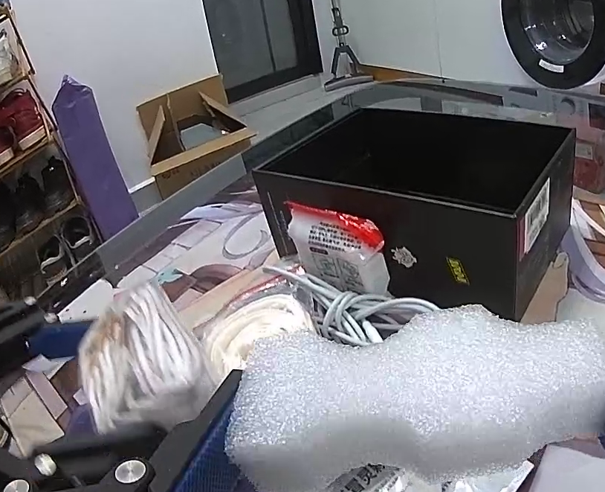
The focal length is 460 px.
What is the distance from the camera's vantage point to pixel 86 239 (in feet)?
4.521

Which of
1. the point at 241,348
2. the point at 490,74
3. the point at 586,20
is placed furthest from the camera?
the point at 490,74

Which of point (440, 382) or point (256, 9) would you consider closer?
point (440, 382)

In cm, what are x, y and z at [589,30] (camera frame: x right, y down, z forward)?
(88.2, -72.6, 114.8)

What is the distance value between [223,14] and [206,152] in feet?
4.186

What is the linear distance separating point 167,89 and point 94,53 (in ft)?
1.050

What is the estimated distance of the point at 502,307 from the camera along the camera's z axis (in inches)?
8.44

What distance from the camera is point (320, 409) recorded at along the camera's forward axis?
96 mm

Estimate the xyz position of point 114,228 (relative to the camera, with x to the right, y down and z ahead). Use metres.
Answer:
(-0.600, -0.057, 1.356)

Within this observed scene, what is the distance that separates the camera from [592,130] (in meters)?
0.405

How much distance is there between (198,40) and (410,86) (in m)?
1.139

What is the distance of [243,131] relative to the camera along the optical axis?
137.1cm

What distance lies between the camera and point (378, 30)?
2144 millimetres

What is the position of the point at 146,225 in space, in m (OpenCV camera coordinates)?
(-0.170, -0.021, 0.470)

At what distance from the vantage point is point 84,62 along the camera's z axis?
1.383 m

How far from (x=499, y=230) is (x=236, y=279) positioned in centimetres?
20.1

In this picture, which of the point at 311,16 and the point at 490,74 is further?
the point at 311,16

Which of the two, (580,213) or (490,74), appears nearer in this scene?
(580,213)

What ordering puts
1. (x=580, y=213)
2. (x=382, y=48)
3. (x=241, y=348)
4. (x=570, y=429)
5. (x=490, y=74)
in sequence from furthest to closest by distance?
1. (x=382, y=48)
2. (x=490, y=74)
3. (x=580, y=213)
4. (x=241, y=348)
5. (x=570, y=429)

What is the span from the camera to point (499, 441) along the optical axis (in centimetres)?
8.4

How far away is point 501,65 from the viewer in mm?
1560

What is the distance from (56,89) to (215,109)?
0.604 metres

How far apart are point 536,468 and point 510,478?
14 millimetres
